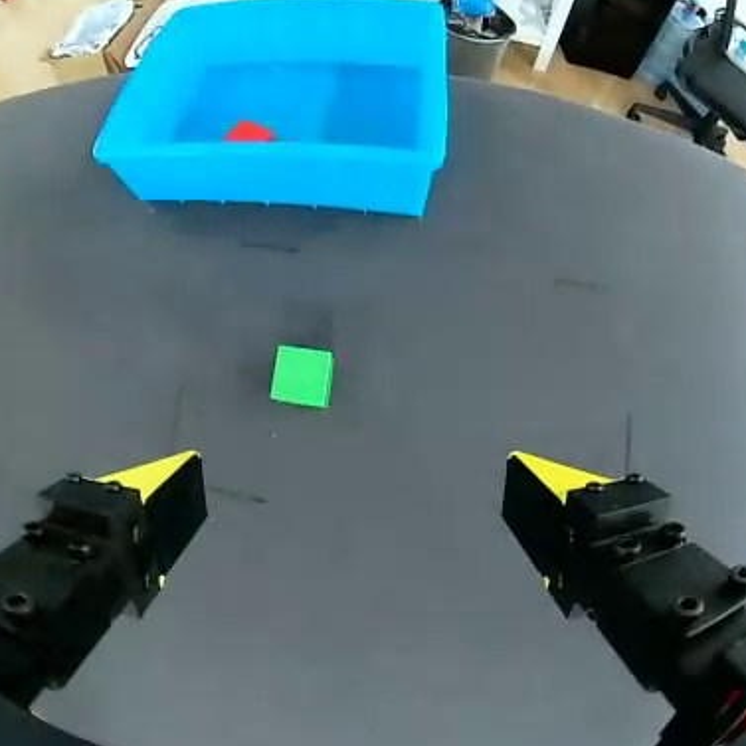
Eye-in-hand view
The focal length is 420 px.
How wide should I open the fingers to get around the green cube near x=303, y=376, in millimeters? about 32 millimeters
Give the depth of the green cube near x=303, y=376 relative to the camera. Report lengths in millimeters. about 217 millimeters
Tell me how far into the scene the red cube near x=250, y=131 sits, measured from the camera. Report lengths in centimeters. about 26 centimeters
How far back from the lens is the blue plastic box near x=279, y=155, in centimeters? about 21 centimeters
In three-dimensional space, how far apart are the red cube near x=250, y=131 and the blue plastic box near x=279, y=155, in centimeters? about 7 centimeters
